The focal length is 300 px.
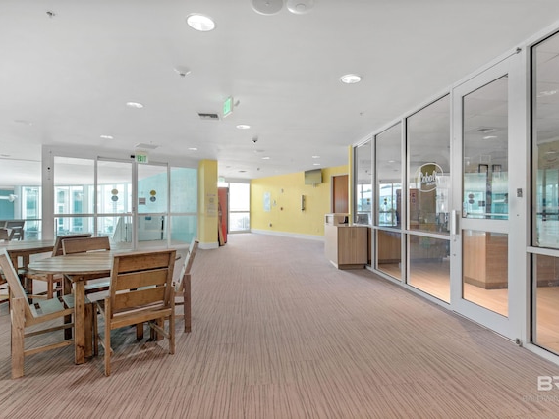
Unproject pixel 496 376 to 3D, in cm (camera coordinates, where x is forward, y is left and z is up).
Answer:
(221, -165, -127)

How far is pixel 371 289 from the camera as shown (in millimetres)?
4661

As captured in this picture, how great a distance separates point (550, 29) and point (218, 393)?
154 inches

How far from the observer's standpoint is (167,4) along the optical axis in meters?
2.22

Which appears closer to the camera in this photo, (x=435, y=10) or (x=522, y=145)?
(x=435, y=10)

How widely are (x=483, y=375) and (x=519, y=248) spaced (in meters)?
1.21

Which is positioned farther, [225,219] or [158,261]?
[225,219]

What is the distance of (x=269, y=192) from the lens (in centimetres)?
1408

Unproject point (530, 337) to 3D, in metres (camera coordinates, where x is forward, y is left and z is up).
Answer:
(2.64, -2.29, -1.17)

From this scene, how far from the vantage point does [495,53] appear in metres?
2.86

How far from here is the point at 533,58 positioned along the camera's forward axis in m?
2.63

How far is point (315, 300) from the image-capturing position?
4.13m

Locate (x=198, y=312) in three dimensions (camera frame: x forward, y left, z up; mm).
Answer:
(3670, 979, -1261)

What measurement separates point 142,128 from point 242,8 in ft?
13.9

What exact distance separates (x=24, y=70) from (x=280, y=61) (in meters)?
2.79

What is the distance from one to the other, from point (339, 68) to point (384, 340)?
284 centimetres

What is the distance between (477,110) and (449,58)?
2.93 ft

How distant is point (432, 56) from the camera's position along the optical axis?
293cm

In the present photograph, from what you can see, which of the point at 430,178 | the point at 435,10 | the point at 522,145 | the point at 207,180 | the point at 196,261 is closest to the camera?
the point at 435,10

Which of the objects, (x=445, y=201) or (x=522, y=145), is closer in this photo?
(x=522, y=145)

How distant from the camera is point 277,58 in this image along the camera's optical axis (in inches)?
118

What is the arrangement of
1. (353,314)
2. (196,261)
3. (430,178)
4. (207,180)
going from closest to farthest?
(353,314) < (430,178) < (196,261) < (207,180)

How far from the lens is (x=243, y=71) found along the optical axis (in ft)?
10.8
